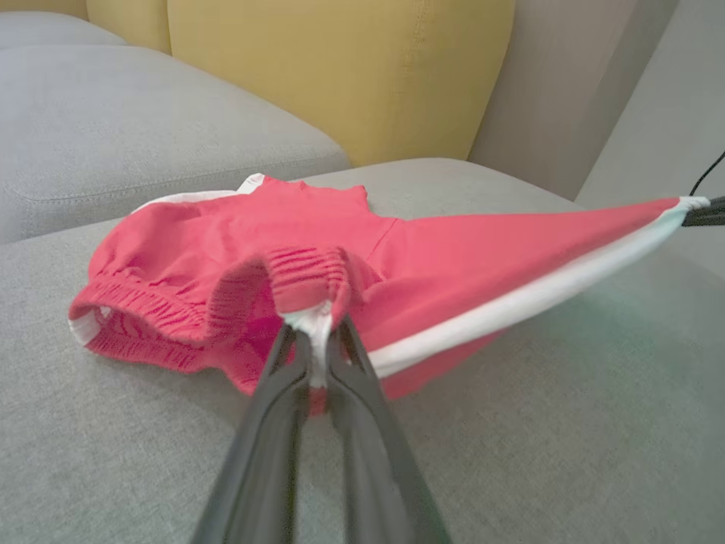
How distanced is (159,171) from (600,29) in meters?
0.796

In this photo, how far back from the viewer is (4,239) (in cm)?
40.6

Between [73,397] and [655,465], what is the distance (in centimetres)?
33.0

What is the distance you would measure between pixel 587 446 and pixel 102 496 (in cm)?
25.5

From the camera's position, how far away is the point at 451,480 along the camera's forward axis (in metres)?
0.182

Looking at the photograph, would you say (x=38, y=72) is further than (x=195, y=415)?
Yes

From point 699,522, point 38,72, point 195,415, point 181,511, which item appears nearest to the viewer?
point 181,511

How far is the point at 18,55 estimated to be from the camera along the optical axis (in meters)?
0.833

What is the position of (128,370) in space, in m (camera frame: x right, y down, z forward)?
(-0.127, 0.054, 0.183)

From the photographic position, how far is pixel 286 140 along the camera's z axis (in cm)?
63.2

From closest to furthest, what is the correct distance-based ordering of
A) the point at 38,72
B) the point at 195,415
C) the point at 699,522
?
1. the point at 195,415
2. the point at 699,522
3. the point at 38,72

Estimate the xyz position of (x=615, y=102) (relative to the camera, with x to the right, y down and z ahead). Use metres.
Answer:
(0.536, -0.362, 0.849)

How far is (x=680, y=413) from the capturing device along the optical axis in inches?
10.58

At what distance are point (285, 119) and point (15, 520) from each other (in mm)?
738

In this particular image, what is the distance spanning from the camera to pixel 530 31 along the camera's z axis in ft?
2.572

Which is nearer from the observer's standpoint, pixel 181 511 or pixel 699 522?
pixel 181 511

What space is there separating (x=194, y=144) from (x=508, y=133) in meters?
0.672

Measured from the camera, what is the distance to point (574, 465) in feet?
0.688

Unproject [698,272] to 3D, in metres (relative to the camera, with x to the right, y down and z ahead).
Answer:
(0.384, 0.001, 0.455)

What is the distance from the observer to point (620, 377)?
27.8cm

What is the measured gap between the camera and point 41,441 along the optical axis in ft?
0.474

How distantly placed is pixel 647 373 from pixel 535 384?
10.9cm

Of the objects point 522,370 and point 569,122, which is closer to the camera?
point 522,370
